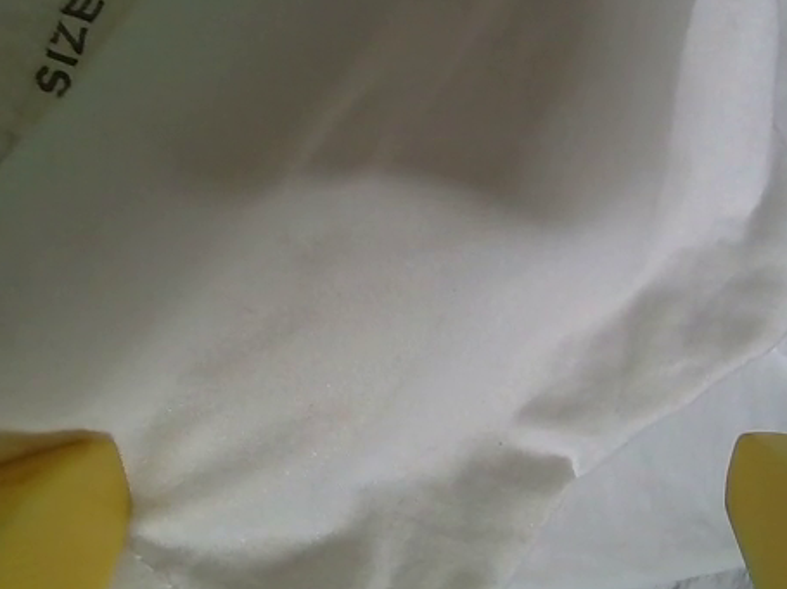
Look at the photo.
Operator: Stitching this image onto the left end of a panorama, would the tag printed SIZE at (68, 44) sit nearer the stitch line than the far edge?
Robot: No
Operator: From the wrist camera's view, if the gripper slides right, is it moving toward or away from the tag printed SIZE at (68, 44)?
Robot: Away from
